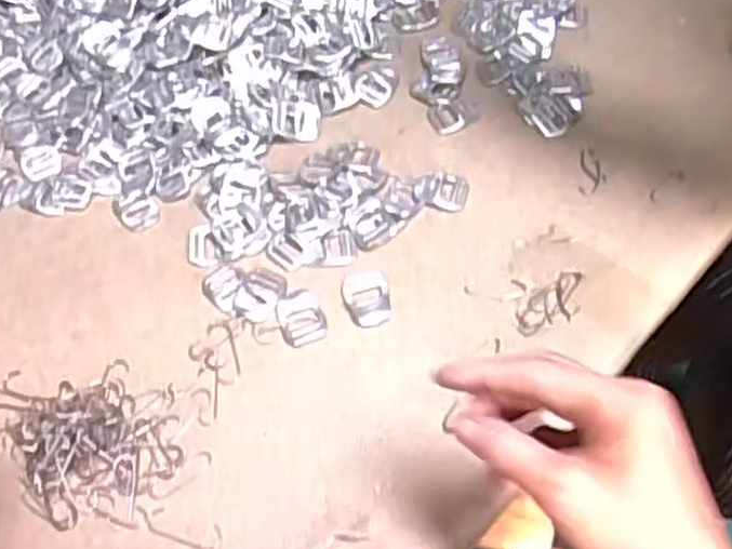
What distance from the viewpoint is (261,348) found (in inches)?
20.33

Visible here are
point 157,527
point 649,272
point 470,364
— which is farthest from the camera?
point 649,272

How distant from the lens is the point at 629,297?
510 millimetres

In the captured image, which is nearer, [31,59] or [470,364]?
[470,364]

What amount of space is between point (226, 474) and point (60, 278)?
0.199 m

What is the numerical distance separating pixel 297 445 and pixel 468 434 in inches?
7.08

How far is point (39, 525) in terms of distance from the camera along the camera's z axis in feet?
1.508

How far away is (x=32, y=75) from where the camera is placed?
66.7cm

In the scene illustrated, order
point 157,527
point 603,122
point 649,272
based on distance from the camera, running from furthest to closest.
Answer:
point 603,122 > point 649,272 > point 157,527

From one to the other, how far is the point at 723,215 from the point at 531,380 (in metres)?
0.307

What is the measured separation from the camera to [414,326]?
0.518 meters

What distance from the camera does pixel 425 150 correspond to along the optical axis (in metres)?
0.602

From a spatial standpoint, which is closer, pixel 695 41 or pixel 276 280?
pixel 276 280

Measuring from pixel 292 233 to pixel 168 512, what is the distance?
8.09 inches

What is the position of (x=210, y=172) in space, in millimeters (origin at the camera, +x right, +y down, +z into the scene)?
(-118, -77, 598)

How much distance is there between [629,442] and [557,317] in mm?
228

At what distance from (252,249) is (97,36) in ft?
0.807

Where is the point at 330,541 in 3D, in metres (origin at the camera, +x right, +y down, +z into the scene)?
(-0.020, 0.152, 0.442)

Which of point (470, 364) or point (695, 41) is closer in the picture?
point (470, 364)

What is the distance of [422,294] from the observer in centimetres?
53.0

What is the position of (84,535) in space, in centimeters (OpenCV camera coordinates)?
(-16.4, 15.2, 45.5)

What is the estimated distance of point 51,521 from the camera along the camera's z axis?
46.0 cm

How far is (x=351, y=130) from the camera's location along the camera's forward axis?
2.024 feet
